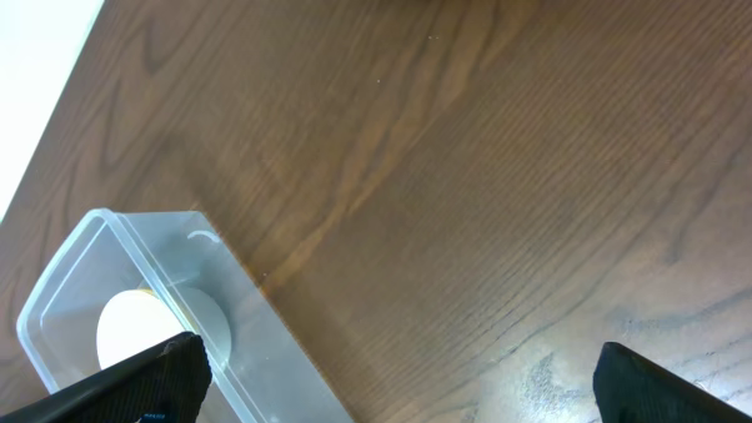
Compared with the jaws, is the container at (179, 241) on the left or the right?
Left
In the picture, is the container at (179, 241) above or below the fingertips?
Above
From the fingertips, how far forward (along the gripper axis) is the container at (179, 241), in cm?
28.5 centimeters
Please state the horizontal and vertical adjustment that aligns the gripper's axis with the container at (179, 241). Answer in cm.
Left 21.9 centimeters / down 11.3 centimeters
